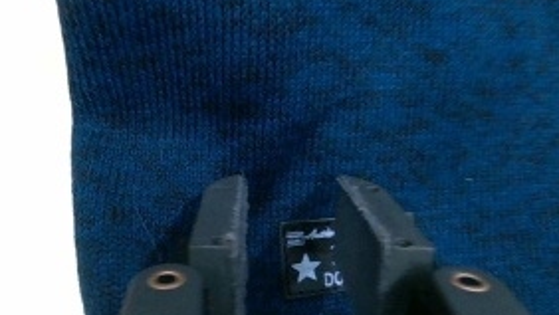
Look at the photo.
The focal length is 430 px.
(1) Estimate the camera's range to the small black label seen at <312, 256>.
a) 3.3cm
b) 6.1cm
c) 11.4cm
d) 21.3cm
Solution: c
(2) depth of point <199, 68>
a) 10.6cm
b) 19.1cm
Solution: a
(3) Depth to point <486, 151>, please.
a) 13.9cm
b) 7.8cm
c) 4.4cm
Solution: a
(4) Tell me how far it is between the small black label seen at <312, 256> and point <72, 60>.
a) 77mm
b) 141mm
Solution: a
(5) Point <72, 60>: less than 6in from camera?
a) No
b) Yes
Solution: b
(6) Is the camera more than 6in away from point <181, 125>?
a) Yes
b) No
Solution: b
